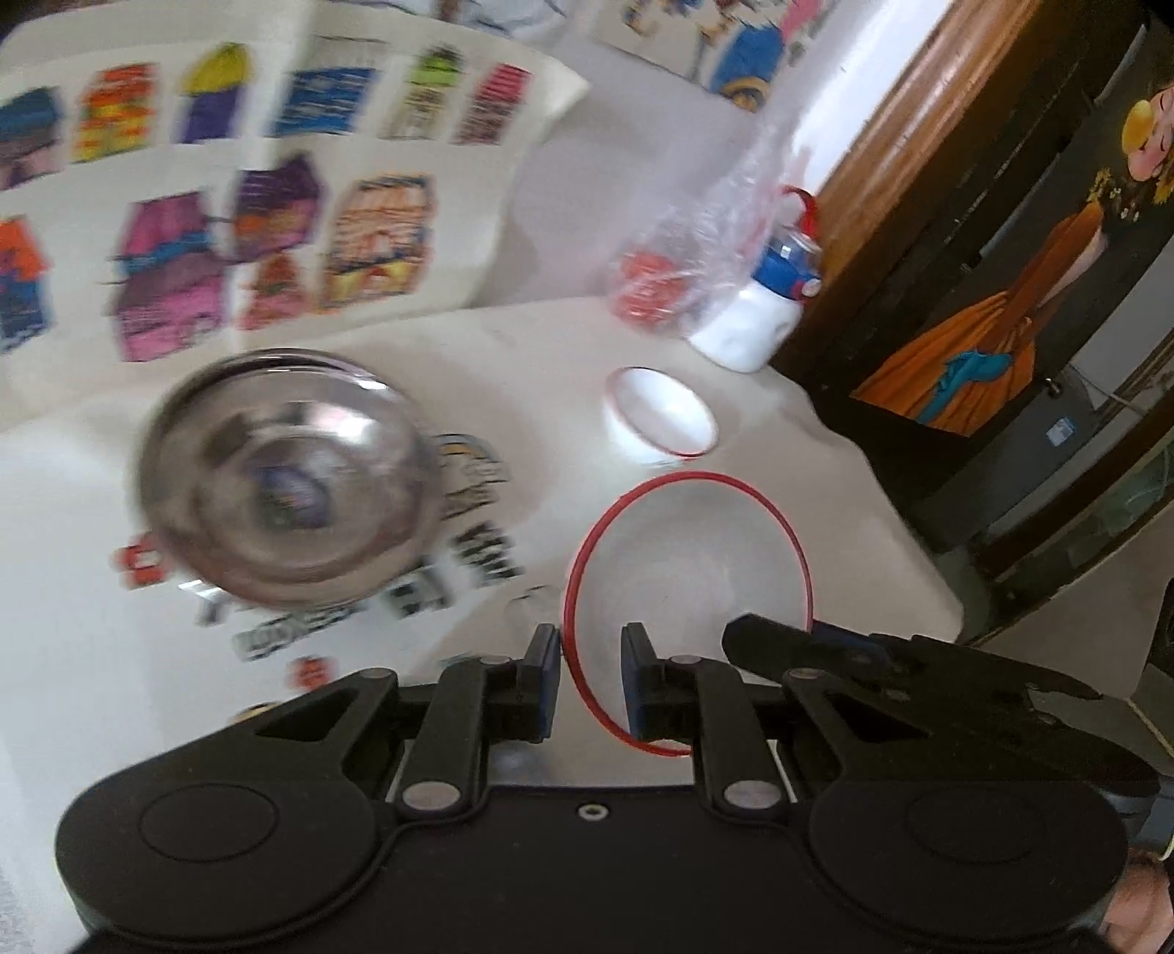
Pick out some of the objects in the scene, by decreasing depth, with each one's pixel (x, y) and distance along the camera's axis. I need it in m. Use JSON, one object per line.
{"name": "white and blue bottle", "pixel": [744, 336], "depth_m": 0.506}
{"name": "clear plastic bag", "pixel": [674, 274], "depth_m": 0.460}
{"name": "small white cup", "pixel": [654, 418], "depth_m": 0.418}
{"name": "colorful house drawing", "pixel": [745, 75], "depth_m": 0.369}
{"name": "colorful house drawing", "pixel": [380, 246], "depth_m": 0.318}
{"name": "colorful house drawing", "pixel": [279, 295], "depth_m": 0.289}
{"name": "colorful house drawing", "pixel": [499, 95], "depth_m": 0.272}
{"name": "metal bowl", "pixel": [287, 479], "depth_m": 0.260}
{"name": "colorful house drawing", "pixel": [276, 210], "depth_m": 0.241}
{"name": "colorful house drawing", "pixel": [432, 80], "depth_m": 0.236}
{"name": "colorful house drawing", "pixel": [170, 298], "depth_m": 0.232}
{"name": "colorful house drawing", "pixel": [326, 95], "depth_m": 0.203}

